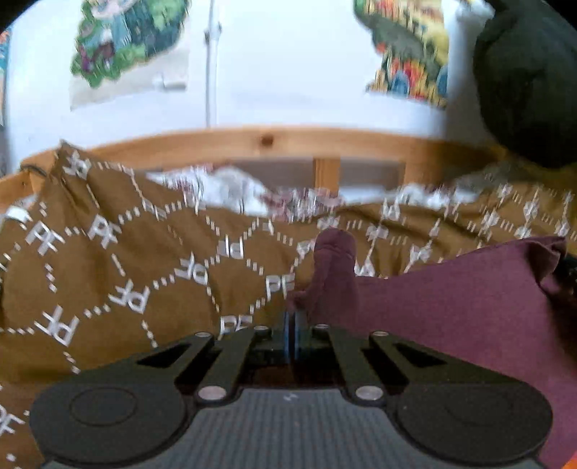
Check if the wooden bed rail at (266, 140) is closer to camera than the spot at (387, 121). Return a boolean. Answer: true
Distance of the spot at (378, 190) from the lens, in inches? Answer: 20.1 in.
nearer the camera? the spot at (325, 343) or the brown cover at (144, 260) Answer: The spot at (325, 343), I think.
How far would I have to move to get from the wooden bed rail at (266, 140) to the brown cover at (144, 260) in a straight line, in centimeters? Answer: Around 28.6 cm.
